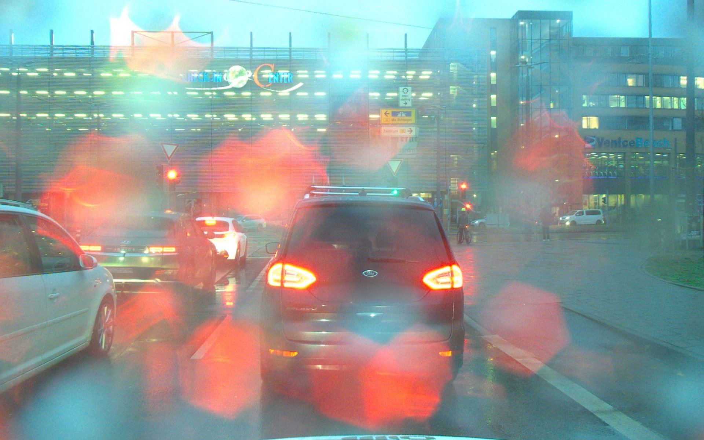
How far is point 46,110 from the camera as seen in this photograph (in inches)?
3130

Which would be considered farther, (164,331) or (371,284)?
(164,331)

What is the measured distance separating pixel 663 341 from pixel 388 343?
4.39 m

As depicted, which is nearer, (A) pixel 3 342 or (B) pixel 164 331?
(A) pixel 3 342

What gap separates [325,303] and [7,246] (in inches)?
101

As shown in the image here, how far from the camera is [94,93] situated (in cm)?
7988

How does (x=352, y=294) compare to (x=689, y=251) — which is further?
(x=689, y=251)

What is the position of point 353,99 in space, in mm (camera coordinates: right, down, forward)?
(-197, -5077, 27061)

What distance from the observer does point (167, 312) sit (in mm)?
9685

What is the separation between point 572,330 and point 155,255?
21.4ft

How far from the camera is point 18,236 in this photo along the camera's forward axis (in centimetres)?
474

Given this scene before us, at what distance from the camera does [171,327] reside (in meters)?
9.67

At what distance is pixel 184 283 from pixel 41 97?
81431 millimetres

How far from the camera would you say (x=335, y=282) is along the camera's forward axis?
4.75m

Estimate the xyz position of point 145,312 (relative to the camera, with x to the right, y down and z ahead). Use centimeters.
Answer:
(-346, 149, 964)

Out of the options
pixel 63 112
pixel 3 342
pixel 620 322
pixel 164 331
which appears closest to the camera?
pixel 3 342

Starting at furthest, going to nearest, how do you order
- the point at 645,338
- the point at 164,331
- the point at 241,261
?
the point at 241,261 > the point at 164,331 > the point at 645,338

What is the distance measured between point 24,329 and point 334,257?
8.05 ft

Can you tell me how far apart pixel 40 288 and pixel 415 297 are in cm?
308

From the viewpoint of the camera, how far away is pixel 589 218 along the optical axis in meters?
67.7

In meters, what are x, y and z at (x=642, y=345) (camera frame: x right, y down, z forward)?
(3.62, 1.56, 7.51)

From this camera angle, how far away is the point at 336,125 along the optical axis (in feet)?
89.0

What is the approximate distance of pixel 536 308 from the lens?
9.79 m
